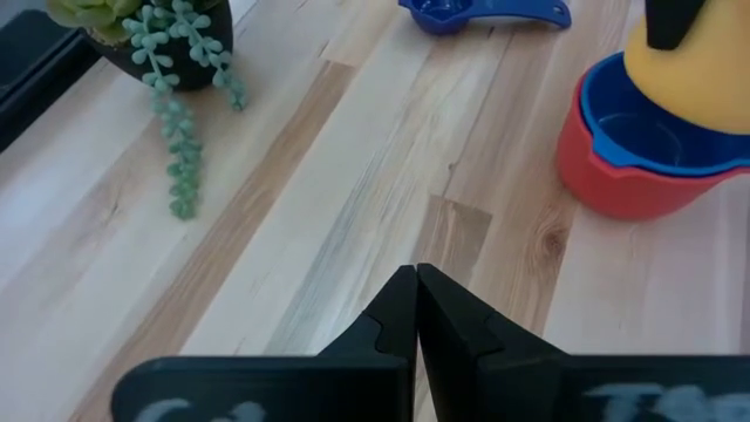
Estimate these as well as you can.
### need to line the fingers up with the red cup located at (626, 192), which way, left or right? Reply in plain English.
Right, that's it.

